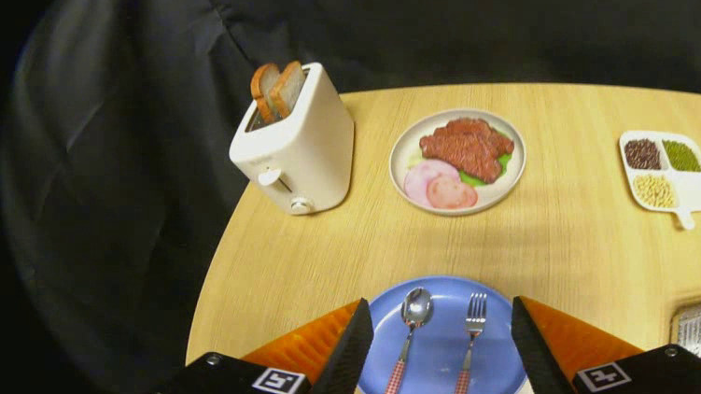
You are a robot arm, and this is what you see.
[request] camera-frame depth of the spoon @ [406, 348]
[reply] Roughly 297 mm.
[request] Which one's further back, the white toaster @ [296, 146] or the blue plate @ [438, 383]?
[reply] The farther one is the white toaster.
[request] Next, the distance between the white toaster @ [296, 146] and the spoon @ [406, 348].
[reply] Estimated: 293 mm.
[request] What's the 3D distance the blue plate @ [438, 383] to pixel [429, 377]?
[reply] Roughly 12 mm.
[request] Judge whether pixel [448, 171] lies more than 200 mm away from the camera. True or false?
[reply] true
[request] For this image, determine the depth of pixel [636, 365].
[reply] I'd say 46 mm.
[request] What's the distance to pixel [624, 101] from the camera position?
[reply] Its depth is about 367 mm.
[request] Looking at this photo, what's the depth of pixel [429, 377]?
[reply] About 271 mm from the camera.
